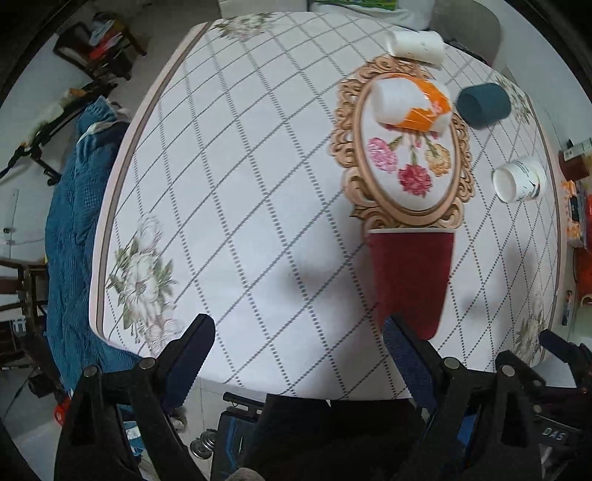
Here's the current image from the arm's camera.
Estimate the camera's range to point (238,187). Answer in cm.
26.5 cm
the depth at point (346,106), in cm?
26.6 cm
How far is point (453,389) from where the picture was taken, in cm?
5.1 cm
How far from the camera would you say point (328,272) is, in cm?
25.5 cm
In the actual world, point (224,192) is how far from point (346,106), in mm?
205 mm
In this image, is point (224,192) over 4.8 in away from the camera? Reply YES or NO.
YES
